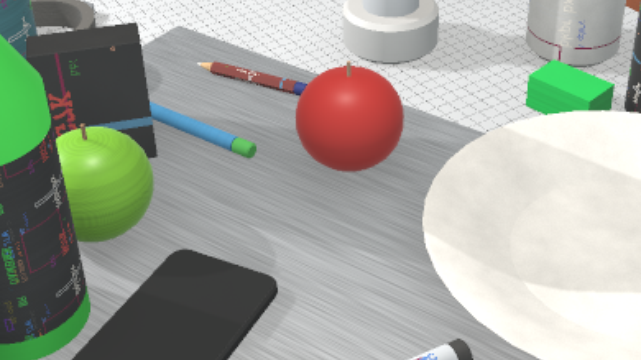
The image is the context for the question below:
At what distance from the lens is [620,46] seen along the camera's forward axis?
788 millimetres

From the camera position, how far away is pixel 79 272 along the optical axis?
547 mm

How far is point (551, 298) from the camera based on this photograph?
0.56 metres

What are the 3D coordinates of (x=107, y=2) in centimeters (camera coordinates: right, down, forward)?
(-18.8, -15.7, 87.9)

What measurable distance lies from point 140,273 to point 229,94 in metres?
0.20

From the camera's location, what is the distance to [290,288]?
577 millimetres

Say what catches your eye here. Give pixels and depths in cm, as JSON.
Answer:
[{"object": "block", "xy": [567, 89], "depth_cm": 69.0}, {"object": "box", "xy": [96, 81], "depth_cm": 64.1}]

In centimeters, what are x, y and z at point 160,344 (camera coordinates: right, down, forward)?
(-8.4, 8.6, 53.5)

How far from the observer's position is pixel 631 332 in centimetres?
53.3

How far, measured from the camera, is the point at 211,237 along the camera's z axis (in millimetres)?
616

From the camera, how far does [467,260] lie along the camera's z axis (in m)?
0.57

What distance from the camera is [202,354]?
528mm
